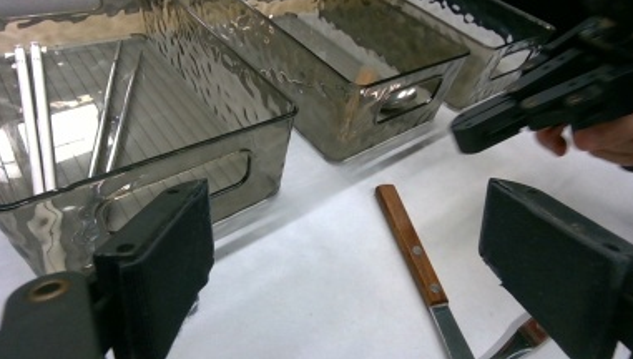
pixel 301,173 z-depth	28.8 cm
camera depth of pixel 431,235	26.9 cm
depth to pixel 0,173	23.3 cm
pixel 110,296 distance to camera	6.4 cm
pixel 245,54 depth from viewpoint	34.0 cm
